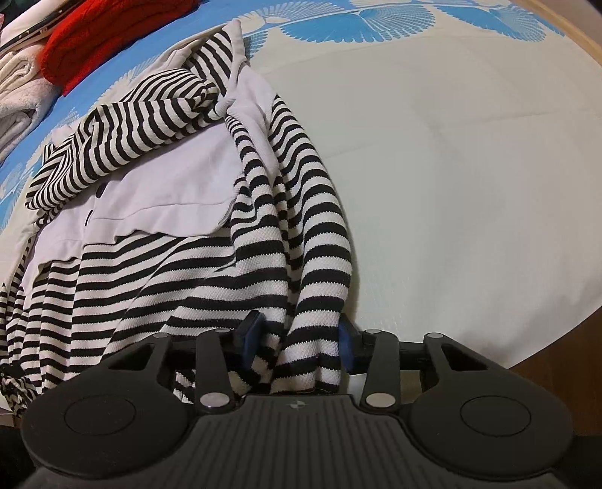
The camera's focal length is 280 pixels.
If you measured from the camera, would pixel [373, 300] or pixel [163, 132] be closer? Use a full sentence. Answer: Comparing pixel [373, 300] with pixel [163, 132], the nearer to the camera is pixel [373, 300].
For pixel [264, 296] and pixel [85, 179], which is farther from the camera? Use a full sentence. Answer: When pixel [264, 296] and pixel [85, 179] are compared by camera distance, the farther is pixel [85, 179].
From this vantage point, how far off is pixel [225, 179]? Tell me briefly. Answer: The camera is separated from pixel [225, 179] by 22.7 cm.
Determine whether pixel [466, 184] is located at a distance greater than 30 cm from the camera. Write 1 for yes and 0 for no. Answer: 0
Guess how far pixel [496, 137] is from the lens. Tell me briefly. Answer: The depth of pixel [496, 137] is 19.4 cm.
